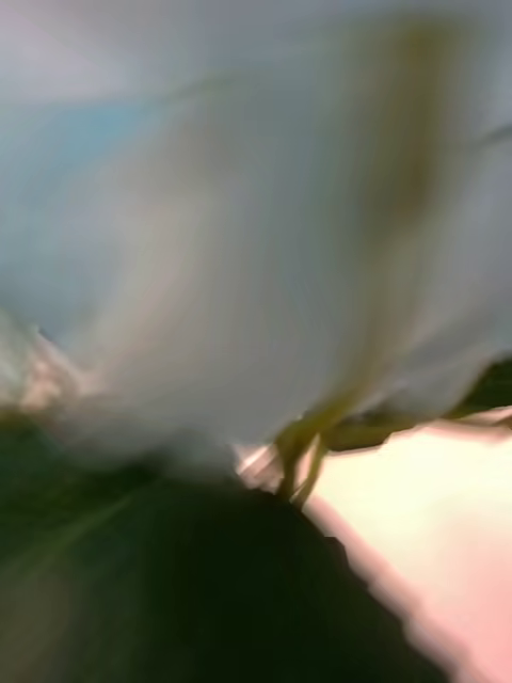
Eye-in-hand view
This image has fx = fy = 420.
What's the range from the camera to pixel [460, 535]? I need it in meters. 0.374 meters.
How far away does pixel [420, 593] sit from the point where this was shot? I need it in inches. 14.4 inches.
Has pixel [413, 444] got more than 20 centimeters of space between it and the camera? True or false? True.
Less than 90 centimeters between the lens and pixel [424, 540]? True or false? True.
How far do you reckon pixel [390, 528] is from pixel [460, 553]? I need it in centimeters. 7.1 centimeters.
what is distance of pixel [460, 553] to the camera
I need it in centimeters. 36.5 centimeters.
